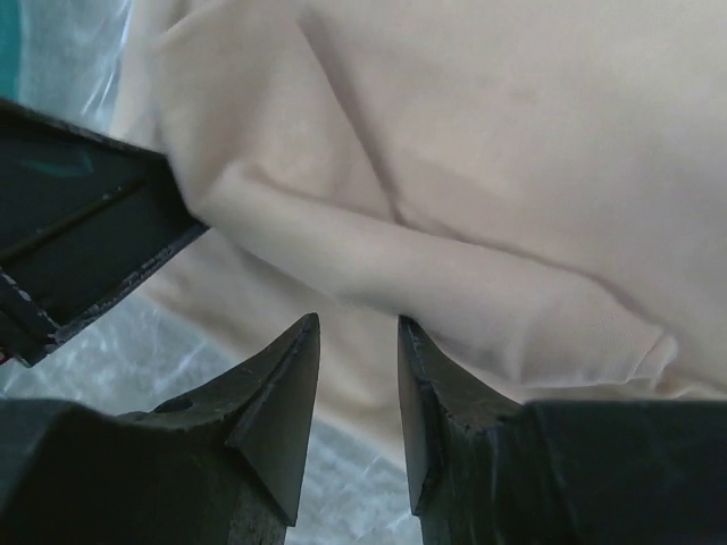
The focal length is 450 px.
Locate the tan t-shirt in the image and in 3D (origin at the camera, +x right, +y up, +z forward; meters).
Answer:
[511,148], at (0.048, 0.042, 0.154)

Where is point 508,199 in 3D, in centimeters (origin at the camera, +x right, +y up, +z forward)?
(4.8, 2.5, 15.9)

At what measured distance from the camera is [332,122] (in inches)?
6.48

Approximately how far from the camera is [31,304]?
0.350 ft

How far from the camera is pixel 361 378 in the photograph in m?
0.20

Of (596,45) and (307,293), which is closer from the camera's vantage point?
(596,45)

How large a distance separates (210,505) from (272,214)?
0.10m

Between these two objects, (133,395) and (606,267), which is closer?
(606,267)

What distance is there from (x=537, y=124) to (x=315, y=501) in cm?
21.4

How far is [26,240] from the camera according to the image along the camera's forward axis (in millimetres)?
111

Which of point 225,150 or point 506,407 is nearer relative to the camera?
point 506,407

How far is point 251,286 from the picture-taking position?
0.22 metres

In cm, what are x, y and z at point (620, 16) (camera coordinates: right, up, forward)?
(7.4, 7.6, 13.2)

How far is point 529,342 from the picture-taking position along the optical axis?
0.473ft

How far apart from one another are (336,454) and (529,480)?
0.679ft

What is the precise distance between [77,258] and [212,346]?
128 millimetres

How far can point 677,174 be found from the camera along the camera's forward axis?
0.14 m

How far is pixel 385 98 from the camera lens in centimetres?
16.7
